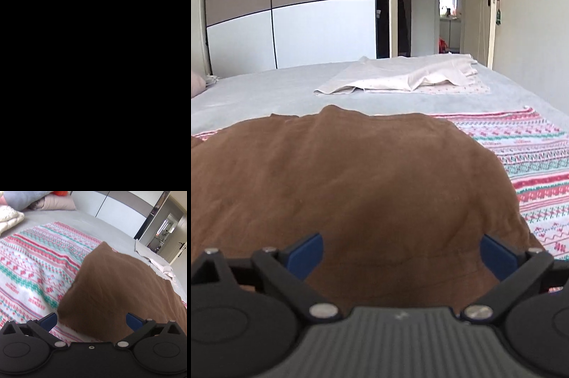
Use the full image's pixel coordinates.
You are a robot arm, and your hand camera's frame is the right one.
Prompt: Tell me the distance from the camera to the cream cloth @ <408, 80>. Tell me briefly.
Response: Estimated at 74.5 cm.

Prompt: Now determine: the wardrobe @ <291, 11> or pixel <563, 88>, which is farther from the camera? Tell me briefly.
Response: The wardrobe @ <291, 11>, it's more distant.

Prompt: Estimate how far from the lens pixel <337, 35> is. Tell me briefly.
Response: Depth: 178.4 cm.

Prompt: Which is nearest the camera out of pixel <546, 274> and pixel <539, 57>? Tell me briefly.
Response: Going with pixel <546, 274>.

